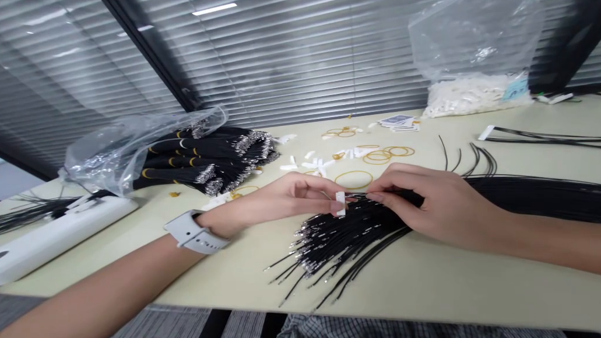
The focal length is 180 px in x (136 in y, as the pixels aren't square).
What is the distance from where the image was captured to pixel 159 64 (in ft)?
1.87

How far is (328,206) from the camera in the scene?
0.567 feet

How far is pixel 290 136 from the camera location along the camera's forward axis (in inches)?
19.53

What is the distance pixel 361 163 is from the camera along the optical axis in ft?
0.99

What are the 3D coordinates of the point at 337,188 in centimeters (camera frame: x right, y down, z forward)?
(4.0, 2.8, 19.1)

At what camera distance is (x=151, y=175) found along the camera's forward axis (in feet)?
1.12

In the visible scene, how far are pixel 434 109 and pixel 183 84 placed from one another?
2.347 feet

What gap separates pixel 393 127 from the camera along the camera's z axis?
0.42 meters

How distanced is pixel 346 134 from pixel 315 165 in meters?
0.18

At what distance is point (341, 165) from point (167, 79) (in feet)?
2.09

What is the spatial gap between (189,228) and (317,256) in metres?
0.12

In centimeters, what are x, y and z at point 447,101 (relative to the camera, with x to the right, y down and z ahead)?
(34.2, -20.6, 41.3)

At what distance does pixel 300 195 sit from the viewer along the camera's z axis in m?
0.21

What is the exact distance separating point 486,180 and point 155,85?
911 mm

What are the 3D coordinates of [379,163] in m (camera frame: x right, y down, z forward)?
(0.131, -0.012, 0.294)

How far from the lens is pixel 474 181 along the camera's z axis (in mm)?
202

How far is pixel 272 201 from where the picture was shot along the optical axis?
16.7cm
